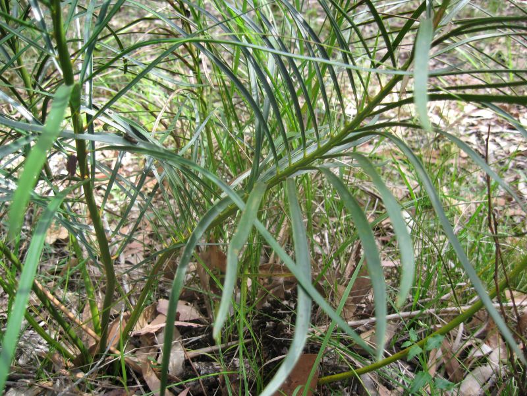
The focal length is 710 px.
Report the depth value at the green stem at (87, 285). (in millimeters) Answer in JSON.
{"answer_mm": 941}
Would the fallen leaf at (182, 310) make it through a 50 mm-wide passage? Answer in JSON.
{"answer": true}
